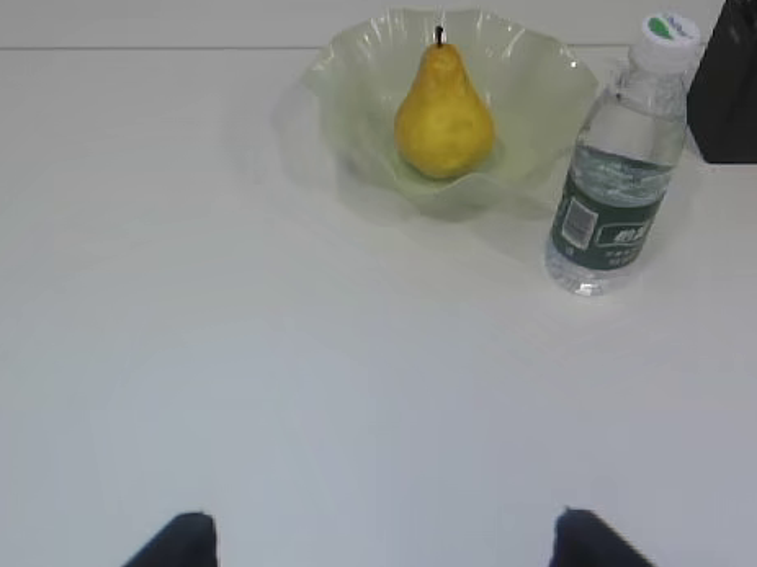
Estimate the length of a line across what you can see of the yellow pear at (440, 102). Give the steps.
Physical size ≈ 6.4 cm
Edges: (394, 125), (475, 85)
Apparent size = √((475 − 394)² + (125 − 85)²) = 90 px
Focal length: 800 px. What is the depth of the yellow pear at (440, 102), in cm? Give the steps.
Depth = focal length × physical size ÷ apparent size = 800 × 6.4 ÷ 90 = 56.9 cm
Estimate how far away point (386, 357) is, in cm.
51.0
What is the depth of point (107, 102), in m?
0.662
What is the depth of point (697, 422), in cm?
48.6
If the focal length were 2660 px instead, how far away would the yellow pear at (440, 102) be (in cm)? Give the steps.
Depth = focal length × physical size ÷ apparent size = 2660 × 6.4 ÷ 90 = 189.2 cm
